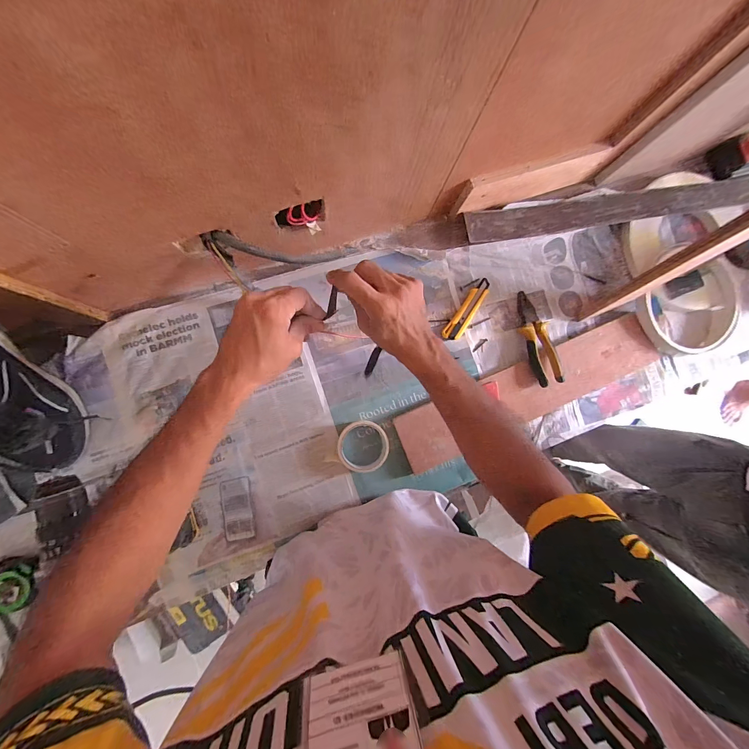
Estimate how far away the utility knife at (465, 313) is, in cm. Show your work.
Edges: (487, 279), (446, 340)
Actual span across the line of sight: about 14.4 cm
Span in pixels = sqrt((487 - 446)^2 + (340 - 279)^2) = 73 px
Focal length: about 320 px
Depth = focal length * actual span / span in pixels = 320 * 14.4 / 73 = 63.1 cm
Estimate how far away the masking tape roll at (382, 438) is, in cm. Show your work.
Edges: (363, 420), (363, 473)
Actual span across the line of sight: about 9.7 cm
Span in pixels = 473 - 420 = 53 px
Depth = focal length * actual span / span in pixels = 320 * 9.7 / 53 = 58.6 cm
